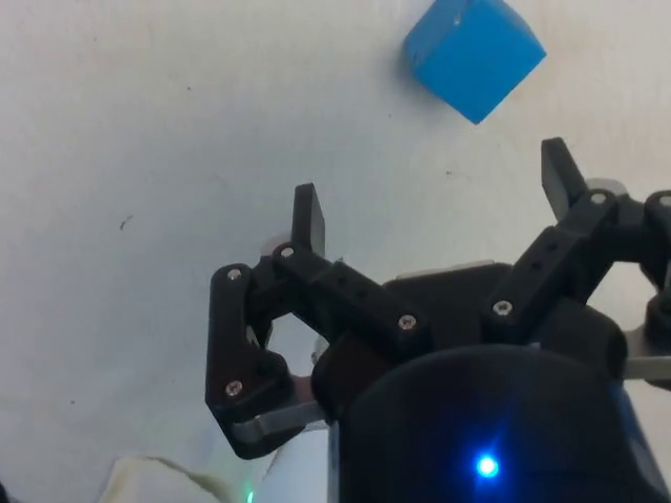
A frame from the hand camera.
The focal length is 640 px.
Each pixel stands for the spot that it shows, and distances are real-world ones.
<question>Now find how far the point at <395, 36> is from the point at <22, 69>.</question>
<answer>0.217 metres</answer>
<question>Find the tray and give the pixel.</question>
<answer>I can't tell, because I don't see any tray.</answer>
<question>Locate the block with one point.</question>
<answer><473, 52></answer>
